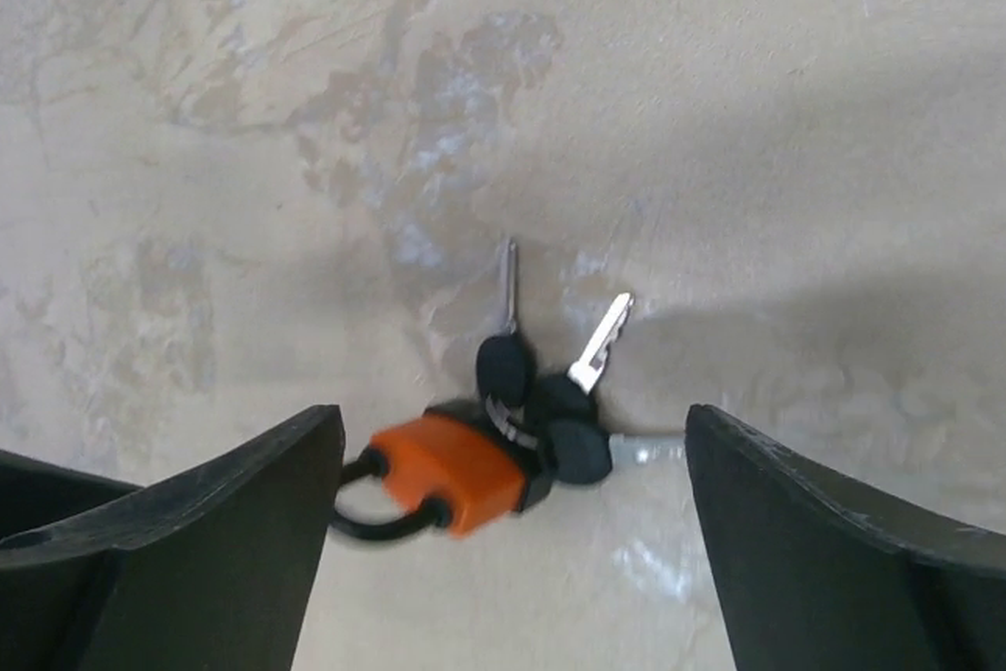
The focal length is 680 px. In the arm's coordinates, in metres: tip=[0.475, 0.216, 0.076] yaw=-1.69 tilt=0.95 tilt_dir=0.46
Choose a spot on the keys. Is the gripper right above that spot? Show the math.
Keys: at (541, 400)
Spot straight below the gripper: (636, 388)
Gap right in the picture: about -0.028 m
Gap up in the picture: about -0.005 m
Picture right, in the arm's axes = (cos(yaw), sin(yaw)) = (cos(-1.69), sin(-1.69)) = (-0.119, -0.993)
Picture up, in the arm's axes = (-sin(yaw), cos(yaw)) = (0.993, -0.119)
Move = gap right * picture right + gap up * picture up = -0.028 * (-0.119, -0.993) + (-0.005) * (0.993, -0.119) = (-0.002, 0.028) m
New position = tip + move = (0.475, 0.216) + (-0.002, 0.028) = (0.473, 0.244) m
Distance to move = sqrt((-0.002)^2 + 0.028^2) = 0.028 m
Lined up (within 0.02 m)? 0.028 >= 0.02, so no
